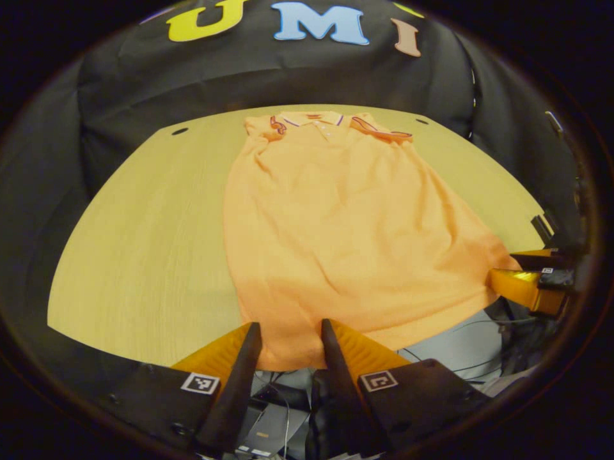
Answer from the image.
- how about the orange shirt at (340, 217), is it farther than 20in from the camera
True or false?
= False.
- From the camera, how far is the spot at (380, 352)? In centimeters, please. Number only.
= 9.0
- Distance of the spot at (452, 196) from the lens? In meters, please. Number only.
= 0.256
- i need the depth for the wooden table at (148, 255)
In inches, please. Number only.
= 7.2
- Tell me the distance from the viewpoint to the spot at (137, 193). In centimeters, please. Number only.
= 26.3
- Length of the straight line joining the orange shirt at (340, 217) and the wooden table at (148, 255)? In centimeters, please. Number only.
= 23.1
